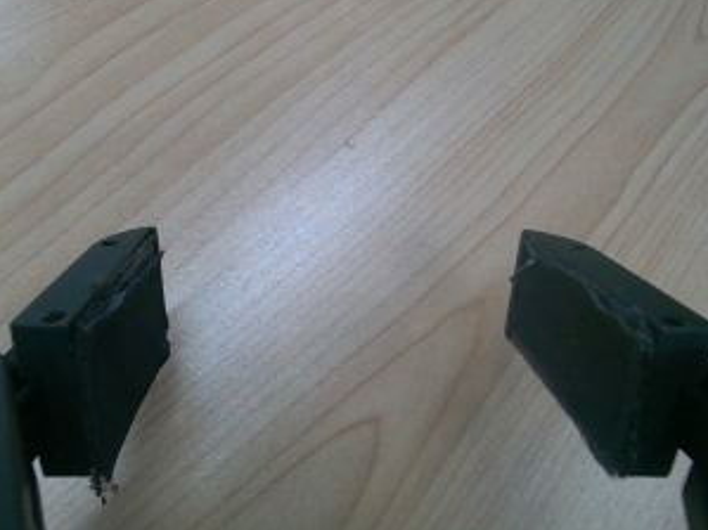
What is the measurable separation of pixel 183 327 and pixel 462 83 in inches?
4.32

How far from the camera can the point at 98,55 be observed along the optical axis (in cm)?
13.8

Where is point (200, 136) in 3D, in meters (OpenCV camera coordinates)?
(-0.041, -0.034, 0.133)

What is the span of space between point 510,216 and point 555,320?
56 millimetres

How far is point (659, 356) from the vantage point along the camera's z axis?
7.1cm

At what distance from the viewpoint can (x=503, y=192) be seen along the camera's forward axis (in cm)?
14.5

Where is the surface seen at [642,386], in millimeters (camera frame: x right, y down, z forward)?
(39, 17, 73)

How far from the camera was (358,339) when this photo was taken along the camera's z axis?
11.9cm

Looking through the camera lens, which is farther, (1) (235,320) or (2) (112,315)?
(1) (235,320)

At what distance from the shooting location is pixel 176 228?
0.398 feet

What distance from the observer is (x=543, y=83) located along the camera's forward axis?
0.167 metres

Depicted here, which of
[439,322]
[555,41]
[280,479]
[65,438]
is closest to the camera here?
[65,438]

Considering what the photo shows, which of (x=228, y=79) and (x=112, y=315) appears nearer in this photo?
(x=112, y=315)

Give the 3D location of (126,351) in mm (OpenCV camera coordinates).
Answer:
(-36, 14, 79)

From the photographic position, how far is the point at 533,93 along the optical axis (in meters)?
0.164

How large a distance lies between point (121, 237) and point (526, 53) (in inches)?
5.59

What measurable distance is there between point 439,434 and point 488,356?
23mm

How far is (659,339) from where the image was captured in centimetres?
7.1

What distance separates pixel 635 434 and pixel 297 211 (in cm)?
8.5

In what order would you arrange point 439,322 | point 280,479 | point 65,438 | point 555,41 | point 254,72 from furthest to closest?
point 555,41, point 254,72, point 439,322, point 280,479, point 65,438

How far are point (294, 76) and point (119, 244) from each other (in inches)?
3.30

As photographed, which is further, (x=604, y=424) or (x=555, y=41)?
(x=555, y=41)

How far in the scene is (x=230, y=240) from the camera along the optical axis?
0.123 metres
